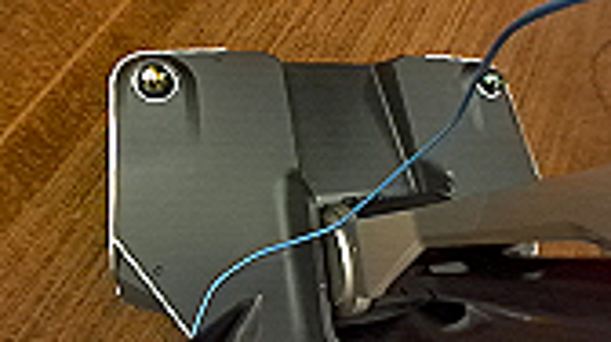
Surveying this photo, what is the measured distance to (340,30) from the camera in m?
0.82

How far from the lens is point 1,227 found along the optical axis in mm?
553

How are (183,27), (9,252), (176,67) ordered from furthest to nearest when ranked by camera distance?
(183,27), (9,252), (176,67)

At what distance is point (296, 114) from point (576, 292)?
15.53 inches

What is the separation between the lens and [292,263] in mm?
386

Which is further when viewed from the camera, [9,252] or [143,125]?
[9,252]

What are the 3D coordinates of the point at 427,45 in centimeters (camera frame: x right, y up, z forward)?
(33.6, 34.7, 90.9)

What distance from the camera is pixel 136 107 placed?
40.9 cm

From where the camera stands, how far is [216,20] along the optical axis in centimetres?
73.2

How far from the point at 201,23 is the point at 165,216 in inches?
19.98

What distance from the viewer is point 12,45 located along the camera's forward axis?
2.004 feet

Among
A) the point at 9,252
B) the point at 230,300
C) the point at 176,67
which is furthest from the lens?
the point at 9,252

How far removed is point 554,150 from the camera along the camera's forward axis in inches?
38.22

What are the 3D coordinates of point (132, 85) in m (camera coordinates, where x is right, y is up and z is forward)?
(-0.213, 0.106, 0.407)

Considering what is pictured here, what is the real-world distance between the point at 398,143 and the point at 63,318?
66.2 centimetres

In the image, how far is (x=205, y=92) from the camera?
17.42 inches

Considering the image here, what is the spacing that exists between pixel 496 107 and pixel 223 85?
0.47m

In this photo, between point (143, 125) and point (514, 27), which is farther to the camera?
point (143, 125)

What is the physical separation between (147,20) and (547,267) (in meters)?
0.78

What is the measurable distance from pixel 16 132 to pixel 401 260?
692mm

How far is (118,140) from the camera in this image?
15.62 inches

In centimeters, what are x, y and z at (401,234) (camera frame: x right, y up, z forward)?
(8.6, -5.7, 29.4)
